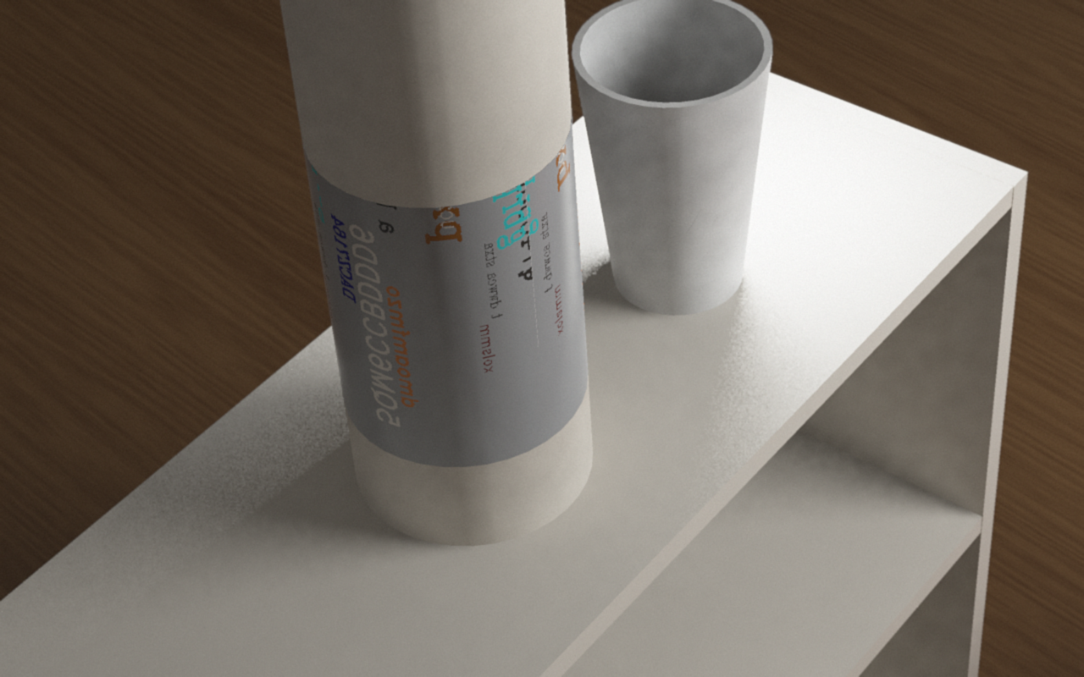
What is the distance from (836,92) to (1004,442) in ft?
1.212

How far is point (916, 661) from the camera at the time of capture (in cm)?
120.2

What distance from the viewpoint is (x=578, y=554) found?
835mm

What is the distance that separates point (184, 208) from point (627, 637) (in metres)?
0.691

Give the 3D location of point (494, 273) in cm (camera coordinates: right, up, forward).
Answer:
(-1.5, 2.1, 76.0)

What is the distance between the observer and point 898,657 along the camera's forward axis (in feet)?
3.969

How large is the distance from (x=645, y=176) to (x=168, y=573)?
226 millimetres

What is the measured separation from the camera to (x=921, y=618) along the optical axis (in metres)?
1.179

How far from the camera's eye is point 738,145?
87.0 cm

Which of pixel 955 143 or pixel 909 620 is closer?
pixel 909 620

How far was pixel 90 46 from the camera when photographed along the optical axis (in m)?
1.803

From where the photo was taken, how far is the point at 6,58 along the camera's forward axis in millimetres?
1798

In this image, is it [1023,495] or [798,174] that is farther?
[1023,495]

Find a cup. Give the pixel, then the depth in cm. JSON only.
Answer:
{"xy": [674, 150], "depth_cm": 86.0}

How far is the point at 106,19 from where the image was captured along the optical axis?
6.006 ft

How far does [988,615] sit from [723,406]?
0.498 meters

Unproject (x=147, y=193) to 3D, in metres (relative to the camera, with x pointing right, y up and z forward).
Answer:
(-0.278, 0.102, 1.664)

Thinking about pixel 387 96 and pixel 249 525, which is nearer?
pixel 387 96
